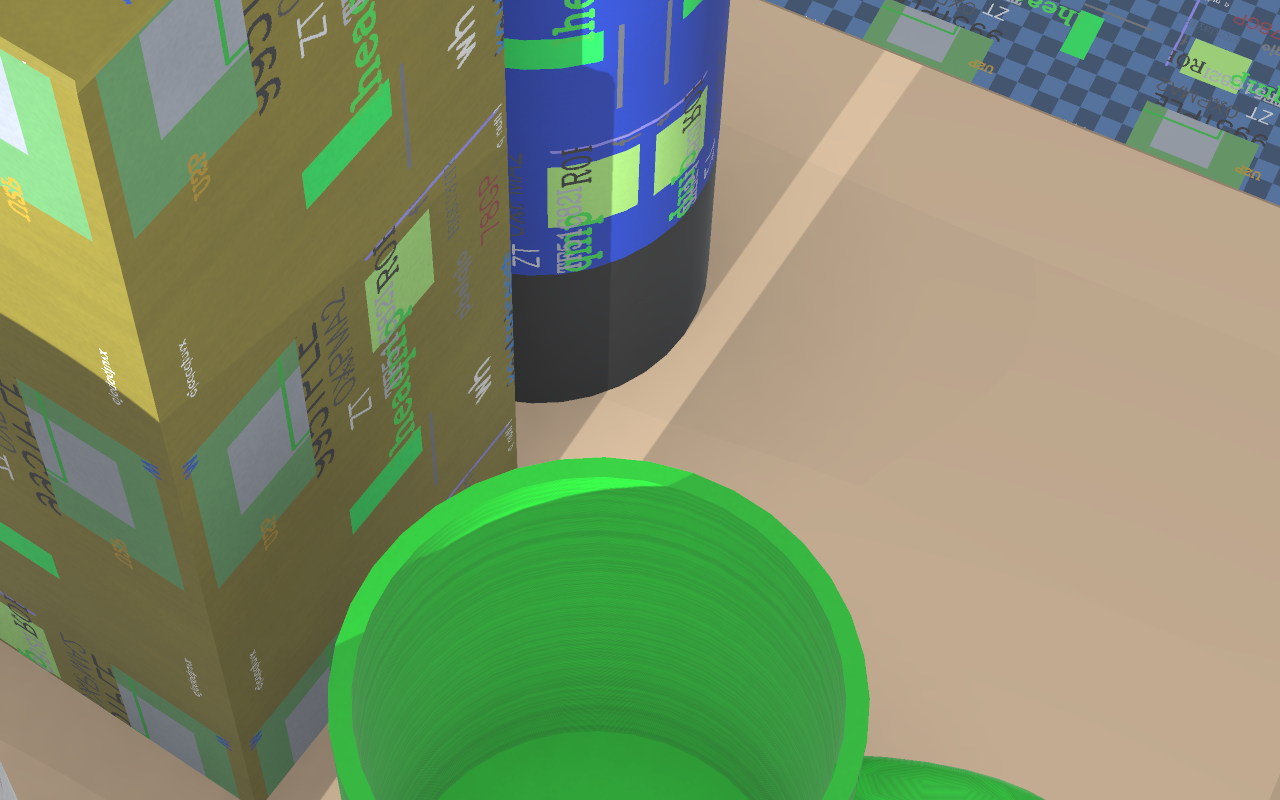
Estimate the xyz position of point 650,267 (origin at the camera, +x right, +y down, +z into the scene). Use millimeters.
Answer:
(2, -22, 448)

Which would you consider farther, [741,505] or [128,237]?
[741,505]

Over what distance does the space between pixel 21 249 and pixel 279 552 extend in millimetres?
83

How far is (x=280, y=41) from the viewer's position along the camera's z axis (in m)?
0.305

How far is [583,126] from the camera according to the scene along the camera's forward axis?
1.331 feet

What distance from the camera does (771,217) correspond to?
1.618 ft

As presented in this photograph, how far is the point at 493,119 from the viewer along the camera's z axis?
37.1cm

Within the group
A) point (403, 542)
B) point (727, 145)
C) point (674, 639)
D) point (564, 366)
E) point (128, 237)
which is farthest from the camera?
point (727, 145)

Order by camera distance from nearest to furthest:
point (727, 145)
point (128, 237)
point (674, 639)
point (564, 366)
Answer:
point (128, 237)
point (674, 639)
point (564, 366)
point (727, 145)

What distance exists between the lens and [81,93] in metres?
0.274

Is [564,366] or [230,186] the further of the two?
[564,366]

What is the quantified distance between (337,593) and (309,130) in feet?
0.356

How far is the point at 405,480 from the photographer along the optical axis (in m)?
0.414

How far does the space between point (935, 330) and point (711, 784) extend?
0.317 ft

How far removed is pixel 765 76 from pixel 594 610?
0.145 metres

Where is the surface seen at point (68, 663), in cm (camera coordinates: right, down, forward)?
(-9.0, 4.1, 43.3)

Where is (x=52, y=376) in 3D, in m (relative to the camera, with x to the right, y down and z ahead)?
(-0.072, -0.003, 0.338)

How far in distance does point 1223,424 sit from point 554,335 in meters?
0.117

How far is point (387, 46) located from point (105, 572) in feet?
0.320

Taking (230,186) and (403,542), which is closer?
(230,186)

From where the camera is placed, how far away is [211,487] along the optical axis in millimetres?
352

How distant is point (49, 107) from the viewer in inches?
10.99

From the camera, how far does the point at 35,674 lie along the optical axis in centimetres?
44.4
